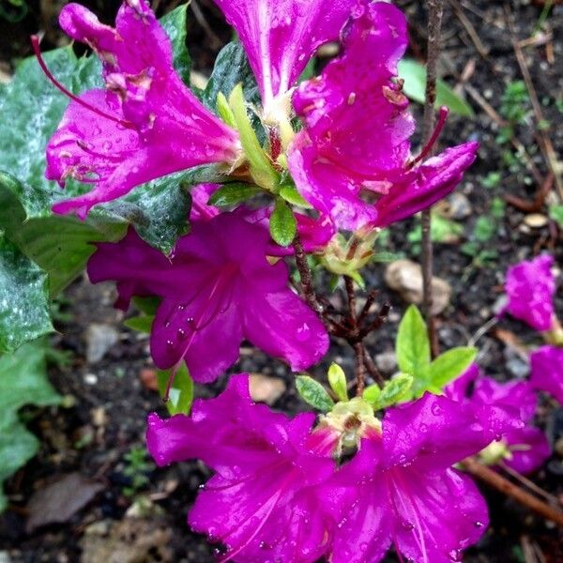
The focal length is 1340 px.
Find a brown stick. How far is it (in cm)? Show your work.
Pixel: (307, 279)
Edges: (296, 235), (323, 321)
Apparent span = sqrt((323 - 296)^2 + (321 - 235)^2) = 90 px
Physical span ≈ 2.2 cm
Depth = focal length * physical span / apparent span = 1340 * 2.2 / 90 = 32.8 cm
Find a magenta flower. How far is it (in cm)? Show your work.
Pixel: (214, 296)
Edges: (94, 253), (327, 340)
Apparent span = sqrt((327 - 94)^2 + (340 - 253)^2) = 249 px
Physical span ≈ 6.1 cm
Depth = focal length * physical span / apparent span = 1340 * 6.1 / 249 = 32.8 cm
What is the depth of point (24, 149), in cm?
39.6
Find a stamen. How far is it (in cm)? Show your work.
Pixel: (67, 91)
Edges: (31, 43), (134, 128)
Apparent span = sqrt((134 - 31)^2 + (128 - 43)^2) = 134 px
Physical span ≈ 2.8 cm
Depth = focal length * physical span / apparent span = 1340 * 2.8 / 134 = 28.0 cm
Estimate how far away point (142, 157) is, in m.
0.278
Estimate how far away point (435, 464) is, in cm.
32.0
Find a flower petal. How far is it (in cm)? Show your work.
Pixel: (438, 432)
Edges: (383, 438), (507, 423)
Apparent span = sqrt((507 - 383)^2 + (438 - 423)^2) = 125 px
Physical span ≈ 2.9 cm
Depth = focal length * physical span / apparent span = 1340 * 2.9 / 125 = 31.1 cm
